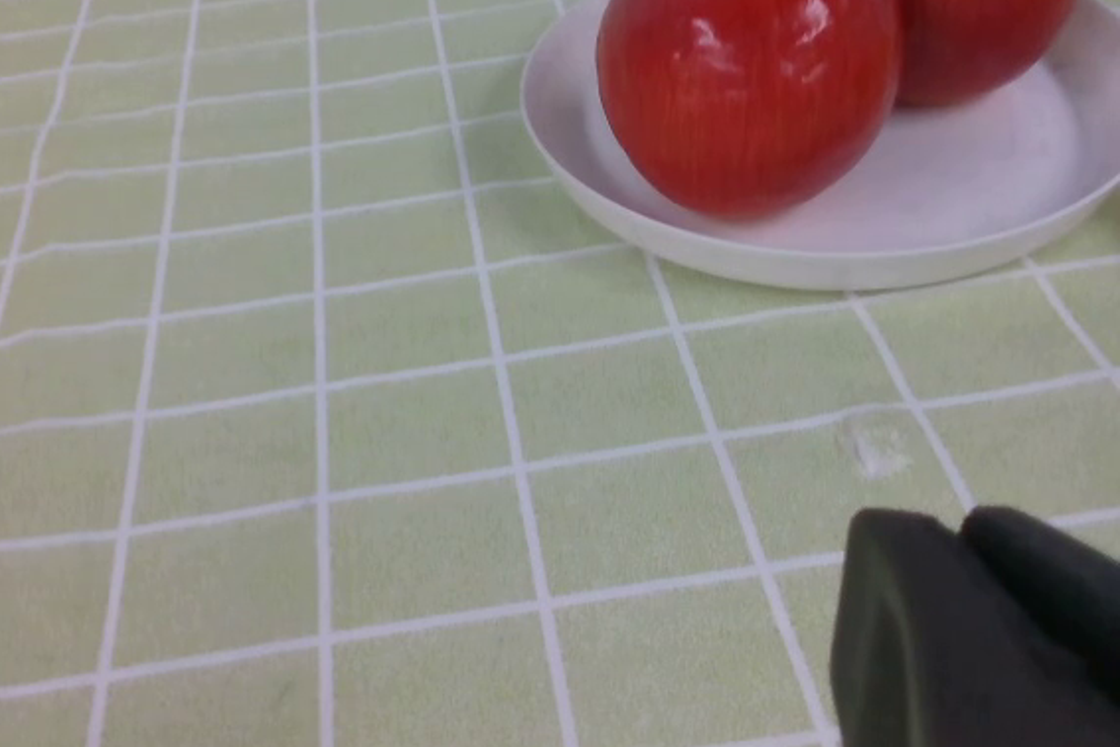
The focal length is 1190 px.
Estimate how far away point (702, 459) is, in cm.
29.0
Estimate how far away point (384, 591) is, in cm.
27.0
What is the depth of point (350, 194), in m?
0.389
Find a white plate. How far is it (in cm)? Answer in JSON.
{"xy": [964, 190], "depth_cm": 35.1}
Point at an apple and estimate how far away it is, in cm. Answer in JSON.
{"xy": [749, 32], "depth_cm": 29.9}
